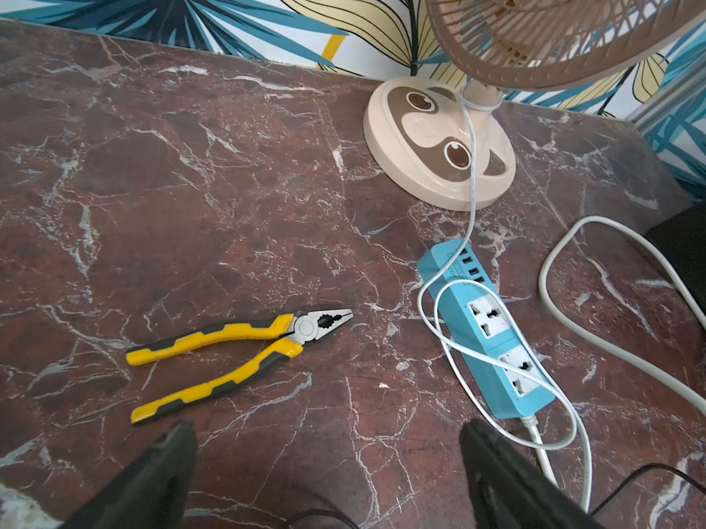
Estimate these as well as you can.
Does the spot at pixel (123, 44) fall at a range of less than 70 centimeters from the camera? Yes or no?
yes
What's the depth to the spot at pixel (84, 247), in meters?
That's 0.232 meters.
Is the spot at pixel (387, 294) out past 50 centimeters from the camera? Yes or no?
no
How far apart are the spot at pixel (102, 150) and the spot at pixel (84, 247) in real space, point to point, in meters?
Around 0.104 meters, point to point.
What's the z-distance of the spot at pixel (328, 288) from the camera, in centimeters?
It's roughly 28.7 centimeters from the lens.
